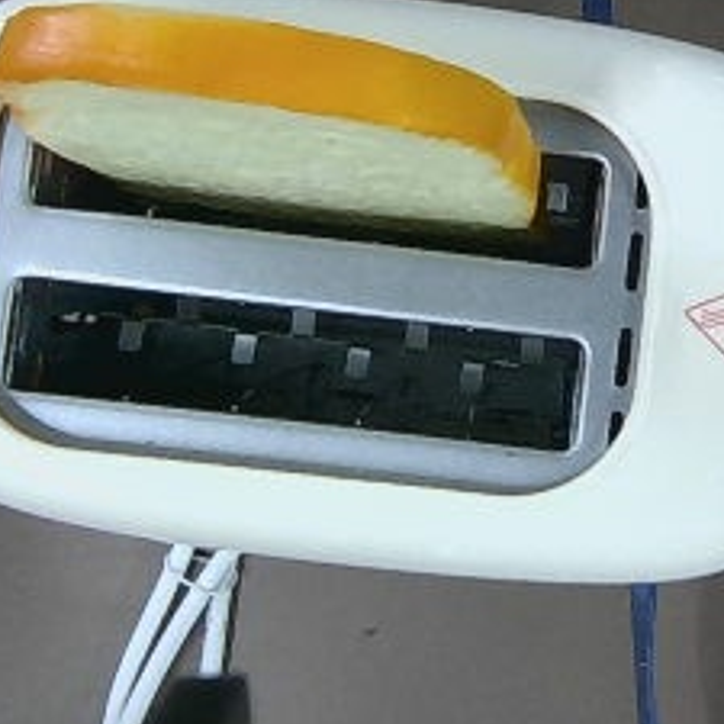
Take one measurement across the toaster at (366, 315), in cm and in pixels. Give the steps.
Actual size ≈ 12.8 cm
Opposite edges: (337, 560), (404, 1)
Apparent size = √((404 − 337)² + (560 − 1)²) = 563 px
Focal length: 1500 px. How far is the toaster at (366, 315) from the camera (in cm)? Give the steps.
Distance = focal length × actual size ÷ apparent size = 1500 × 12.8 ÷ 563 = 34.1 cm
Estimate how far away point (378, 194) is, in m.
0.33
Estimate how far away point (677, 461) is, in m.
0.34
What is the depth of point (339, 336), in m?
0.35
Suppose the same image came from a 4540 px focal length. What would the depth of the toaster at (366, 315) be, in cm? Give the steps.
Distance = focal length × actual size ÷ apparent size = 4540 × 12.8 ÷ 563 = 103.2 cm
